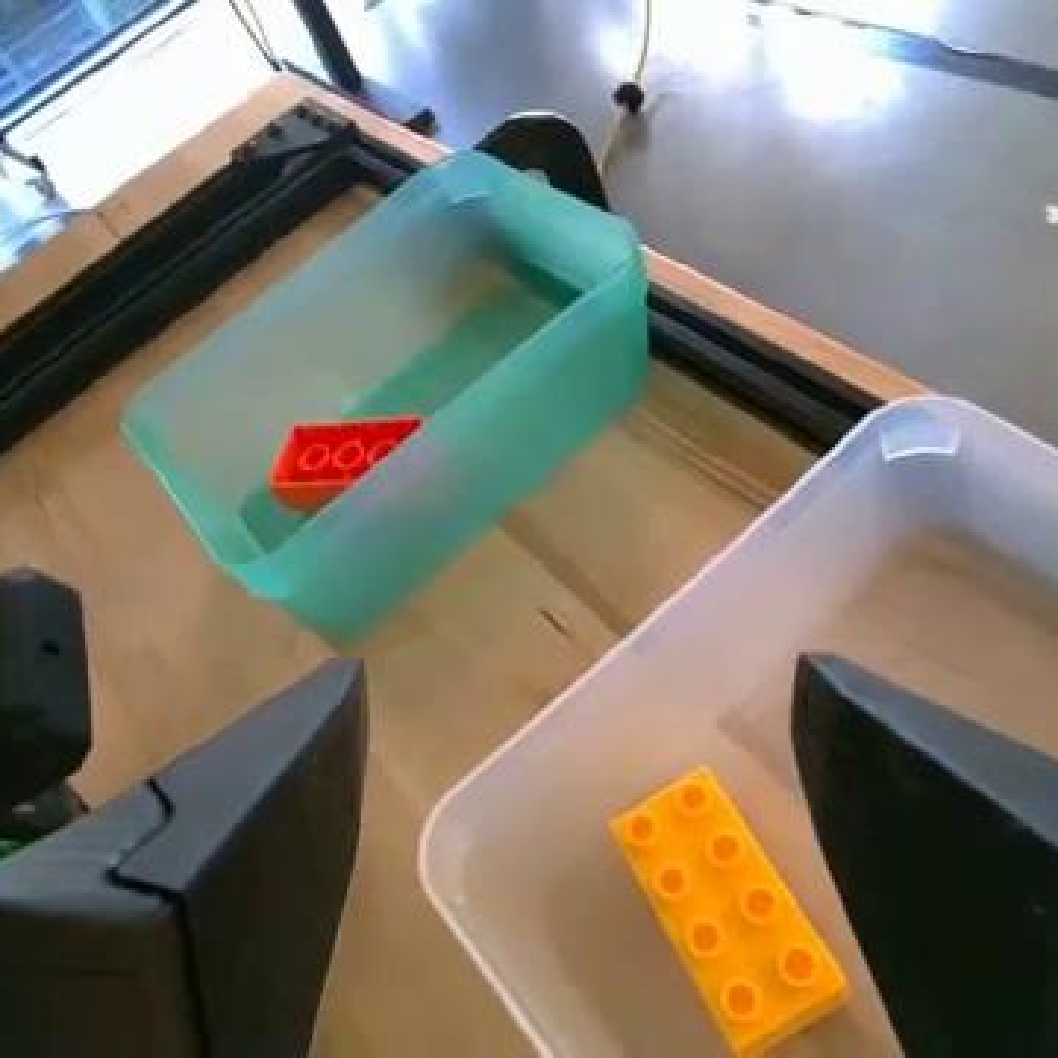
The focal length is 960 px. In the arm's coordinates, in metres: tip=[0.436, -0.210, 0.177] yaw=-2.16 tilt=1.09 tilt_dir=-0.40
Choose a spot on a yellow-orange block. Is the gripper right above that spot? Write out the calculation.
Yellow-orange block: at (721, 897)
Where the gripper would land: (773, 1016)
Offset right in the image ≈ -0.008 m
Offset up in the image ≈ 0.028 m
Image right, in the arm's axes = (cos(yaw), sin(yaw)) = (cos(-2.16), sin(-2.16)) = (-0.556, -0.831)
Image up, in the arm's axes = (-sin(yaw), cos(yaw)) = (0.831, -0.556)
Move = offset right × image right + offset up × image up = -0.008 × (-0.556, -0.831) + 0.028 × (0.831, -0.556) = (0.028, -0.009) m
New position = tip + move = (0.436, -0.210) + (0.028, -0.009) = (0.464, -0.219) m
Distance to move = √(0.028² + (-0.009)²) = 0.029 m
Lined up (within 0.02 m)? 0.029 ≥ 0.02, so no
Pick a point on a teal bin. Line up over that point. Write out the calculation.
Teal bin: at (556, 354)
Where the gripper would land: (773, 1016)
Offset right in the image ≈ -0.032 m
Offset up in the image ≈ 0.207 m
Image right, in the arm's axes = (cos(yaw), sin(yaw)) = (cos(-2.16), sin(-2.16)) = (-0.556, -0.831)
Image up, in the arm's axes = (-sin(yaw), cos(yaw)) = (0.831, -0.556)
Move = offset right × image right + offset up × image up = -0.032 × (-0.556, -0.831) + 0.207 × (0.831, -0.556) = (0.190, -0.088) m
New position = tip + move = (0.436, -0.210) + (0.190, -0.088) = (0.626, -0.298) m
Distance to move = √(0.190² + (-0.088)²) = 0.209 m
Lined up before the move (within 0.02 m)? 0.209 ≥ 0.02, so no
